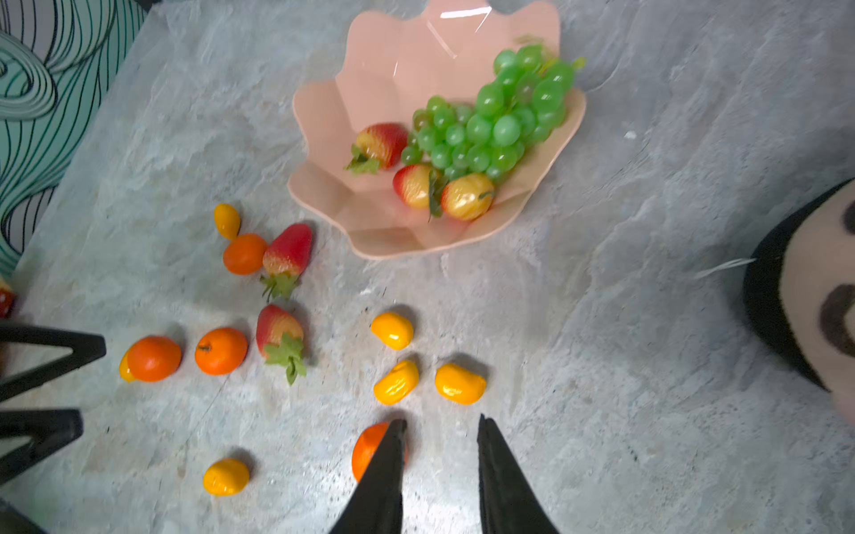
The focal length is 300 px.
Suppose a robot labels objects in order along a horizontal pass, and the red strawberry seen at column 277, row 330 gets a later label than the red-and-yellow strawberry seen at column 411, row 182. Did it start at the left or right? Right.
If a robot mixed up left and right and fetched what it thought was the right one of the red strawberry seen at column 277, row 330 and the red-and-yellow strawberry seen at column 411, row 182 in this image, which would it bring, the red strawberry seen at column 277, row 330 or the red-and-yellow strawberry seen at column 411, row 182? The red strawberry.
